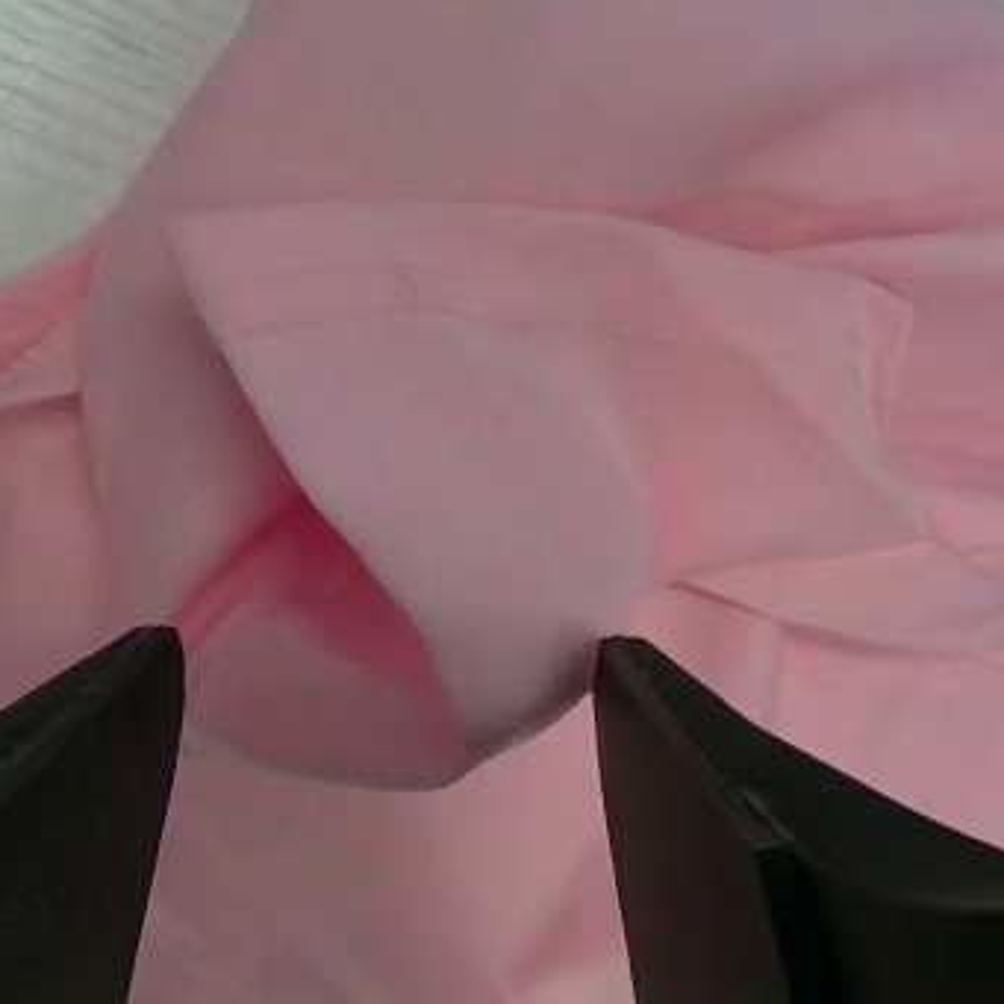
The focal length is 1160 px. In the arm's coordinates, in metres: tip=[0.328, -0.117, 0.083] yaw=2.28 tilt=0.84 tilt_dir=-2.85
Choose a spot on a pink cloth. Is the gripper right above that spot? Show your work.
Pink cloth: at (613, 257)
Going straight down, the gripper lands at: (280, 592)
Gap right in the picture ~ 0.063 m
Gap up in the picture ~ 0.058 m
Picture right, in the arm's axes = (cos(yaw), sin(yaw)) = (cos(2.28), sin(2.28)) = (-0.651, 0.759)
Picture up, in the arm's axes = (-sin(yaw), cos(yaw)) = (-0.759, -0.651)
Move = gap right * picture right + gap up * picture up = 0.063 * (-0.651, 0.759) + 0.058 * (-0.759, -0.651) = (-0.085, 0.010) m
Target = tip + move = (0.328, -0.117) + (-0.085, 0.010) = (0.243, -0.107) m
Distance to move = sqrt((-0.085)**2 + 0.010**2) = 0.086 m
Lined up (within 0.02 m)? 0.086 >= 0.02, so no
